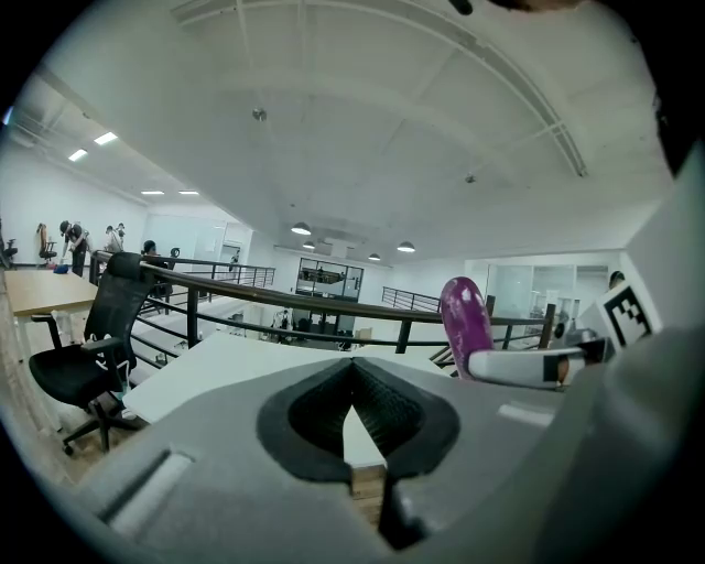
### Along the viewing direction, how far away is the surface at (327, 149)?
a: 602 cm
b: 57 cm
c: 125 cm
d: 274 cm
d: 274 cm

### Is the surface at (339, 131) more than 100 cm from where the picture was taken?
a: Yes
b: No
a: Yes

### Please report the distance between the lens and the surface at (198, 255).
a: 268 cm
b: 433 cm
b: 433 cm

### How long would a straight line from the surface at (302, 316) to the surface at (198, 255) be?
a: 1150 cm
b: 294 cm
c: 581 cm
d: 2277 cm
c: 581 cm

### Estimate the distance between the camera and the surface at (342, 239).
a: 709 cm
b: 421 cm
a: 709 cm

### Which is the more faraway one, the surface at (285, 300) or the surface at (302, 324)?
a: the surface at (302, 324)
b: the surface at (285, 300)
a: the surface at (302, 324)

